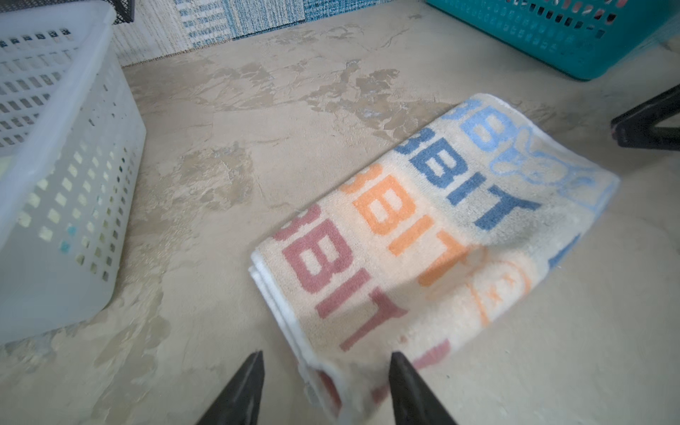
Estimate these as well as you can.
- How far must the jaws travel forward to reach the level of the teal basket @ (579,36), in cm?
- 23.7 cm more.
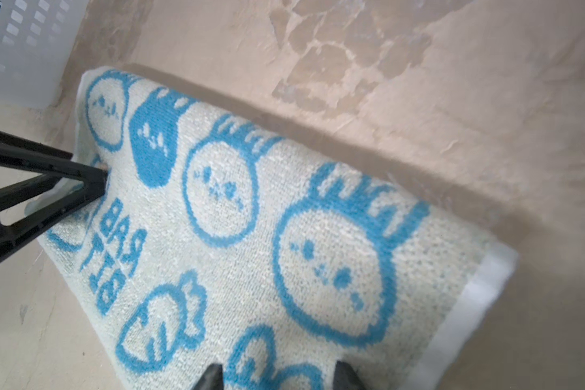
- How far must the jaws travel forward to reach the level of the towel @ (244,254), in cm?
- 4.2 cm more.
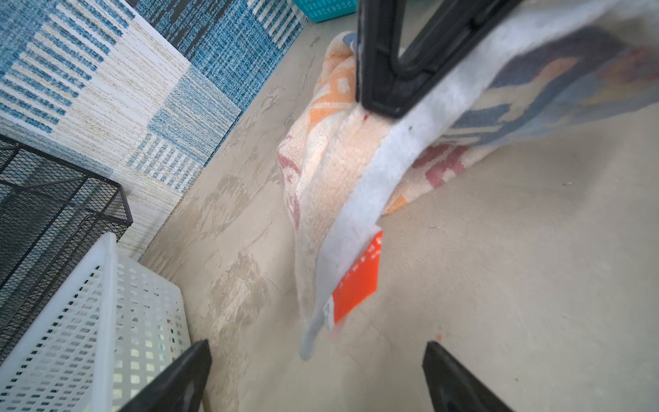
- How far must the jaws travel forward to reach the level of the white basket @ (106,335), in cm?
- 4.9 cm more.
